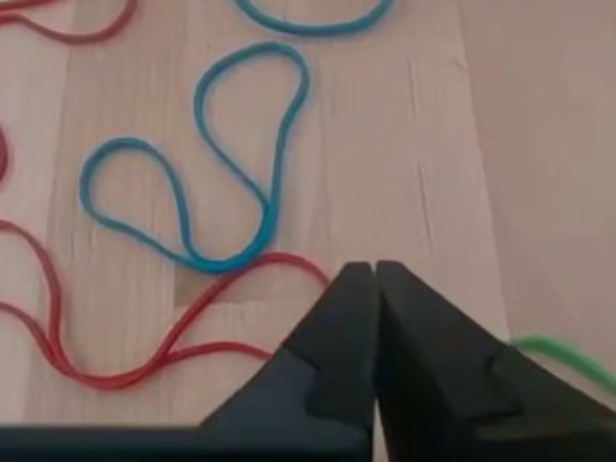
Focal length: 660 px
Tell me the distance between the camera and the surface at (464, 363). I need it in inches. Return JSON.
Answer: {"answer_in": 2.9}
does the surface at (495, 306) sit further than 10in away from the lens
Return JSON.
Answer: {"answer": false}
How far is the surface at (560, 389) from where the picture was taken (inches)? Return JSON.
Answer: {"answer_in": 2.7}
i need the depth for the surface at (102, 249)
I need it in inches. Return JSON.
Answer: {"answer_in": 8.2}
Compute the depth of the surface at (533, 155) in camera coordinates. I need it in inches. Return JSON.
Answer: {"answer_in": 7.4}
